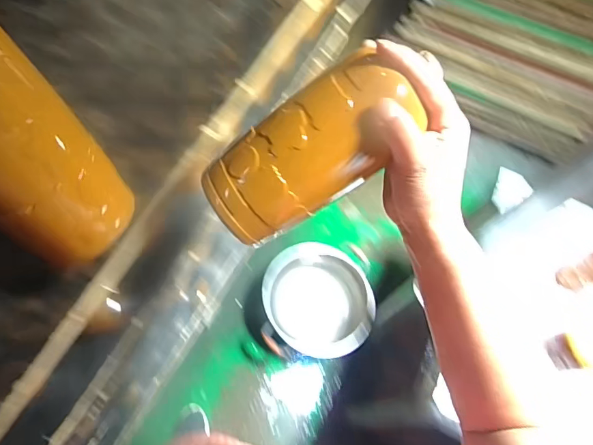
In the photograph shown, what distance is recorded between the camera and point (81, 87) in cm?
41.2

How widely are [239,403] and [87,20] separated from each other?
1178 mm

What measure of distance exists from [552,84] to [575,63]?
11.9cm

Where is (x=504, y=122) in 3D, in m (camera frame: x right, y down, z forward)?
(0.824, -0.399, 1.784)

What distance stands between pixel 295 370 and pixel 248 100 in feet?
3.60

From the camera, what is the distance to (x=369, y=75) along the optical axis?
0.945 feet

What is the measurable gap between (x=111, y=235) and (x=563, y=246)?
3.411 feet

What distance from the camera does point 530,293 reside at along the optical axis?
3.633ft

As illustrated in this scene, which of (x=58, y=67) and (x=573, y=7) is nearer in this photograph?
(x=58, y=67)

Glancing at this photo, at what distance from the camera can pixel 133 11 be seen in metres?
0.47

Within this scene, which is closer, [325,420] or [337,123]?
[337,123]

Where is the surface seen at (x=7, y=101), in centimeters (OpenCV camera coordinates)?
(-15.6, -6.6, 22.0)

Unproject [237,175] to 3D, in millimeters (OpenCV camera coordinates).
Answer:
(-43, -35, 311)

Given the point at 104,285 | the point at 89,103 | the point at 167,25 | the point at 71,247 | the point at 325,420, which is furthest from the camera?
the point at 325,420

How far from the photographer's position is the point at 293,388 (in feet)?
4.44

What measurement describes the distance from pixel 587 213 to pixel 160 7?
3.140ft

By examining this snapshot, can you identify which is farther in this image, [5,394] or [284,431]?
[284,431]

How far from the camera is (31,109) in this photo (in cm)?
23.1

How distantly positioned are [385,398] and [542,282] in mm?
525

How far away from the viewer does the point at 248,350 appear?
1.38 meters

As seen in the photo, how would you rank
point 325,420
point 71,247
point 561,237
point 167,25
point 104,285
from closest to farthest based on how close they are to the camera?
point 71,247 < point 104,285 < point 167,25 < point 561,237 < point 325,420

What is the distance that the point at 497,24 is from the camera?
1481 millimetres

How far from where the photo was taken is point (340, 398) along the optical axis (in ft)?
4.32
